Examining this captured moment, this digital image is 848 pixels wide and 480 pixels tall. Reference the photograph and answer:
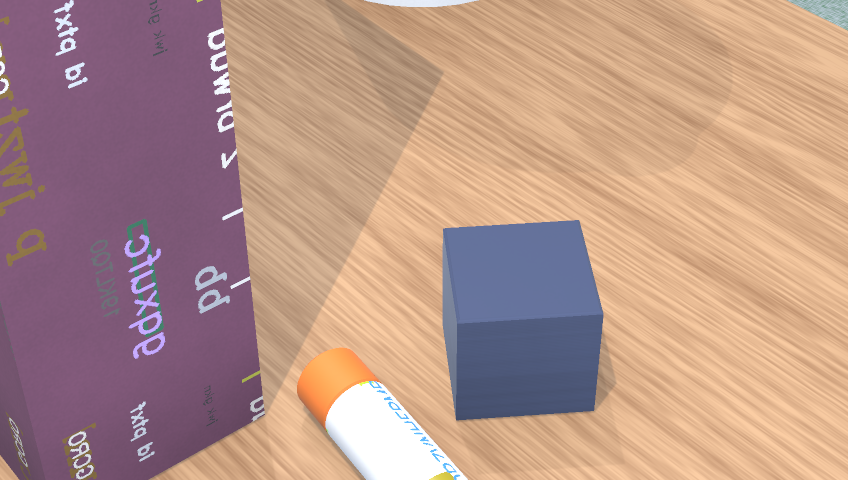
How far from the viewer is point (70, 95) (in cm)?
28.0

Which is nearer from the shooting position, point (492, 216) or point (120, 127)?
point (120, 127)

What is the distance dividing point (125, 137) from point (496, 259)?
10.2 centimetres

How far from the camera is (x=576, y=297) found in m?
0.349

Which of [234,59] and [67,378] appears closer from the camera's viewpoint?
[67,378]

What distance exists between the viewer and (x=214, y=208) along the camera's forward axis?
12.57 inches

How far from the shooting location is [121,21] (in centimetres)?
27.9

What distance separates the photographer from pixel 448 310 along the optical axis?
36.7 centimetres

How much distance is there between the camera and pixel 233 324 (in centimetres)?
34.2

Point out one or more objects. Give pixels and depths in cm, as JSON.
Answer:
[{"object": "block", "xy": [520, 319], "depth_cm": 34.5}]

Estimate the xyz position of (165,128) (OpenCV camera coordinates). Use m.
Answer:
(-0.051, -0.022, 0.299)

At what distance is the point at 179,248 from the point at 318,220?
0.350 feet

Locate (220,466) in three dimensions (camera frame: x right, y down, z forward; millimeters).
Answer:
(-47, 53, 355)

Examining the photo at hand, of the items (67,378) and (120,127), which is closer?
(120,127)

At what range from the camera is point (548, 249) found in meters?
0.362

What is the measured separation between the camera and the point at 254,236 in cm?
41.8

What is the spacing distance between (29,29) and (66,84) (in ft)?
0.048

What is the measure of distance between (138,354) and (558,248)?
0.335 feet
